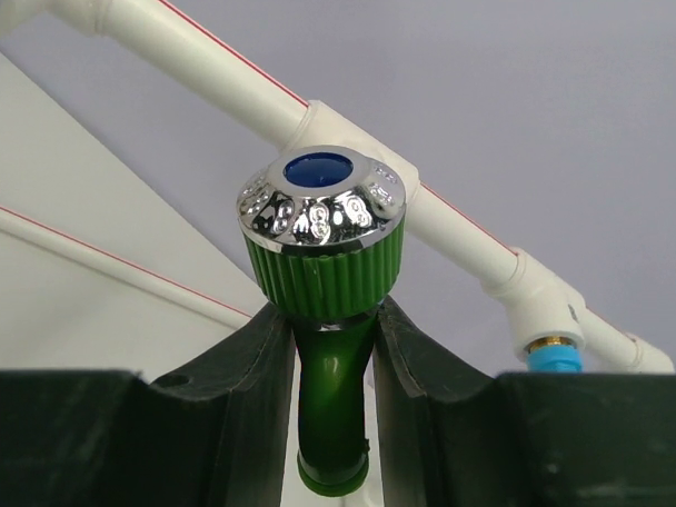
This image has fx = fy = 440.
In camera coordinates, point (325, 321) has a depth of 108 mm.
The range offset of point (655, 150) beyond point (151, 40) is 264 mm.
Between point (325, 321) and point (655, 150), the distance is 467 mm.
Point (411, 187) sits 206 mm from the camera.
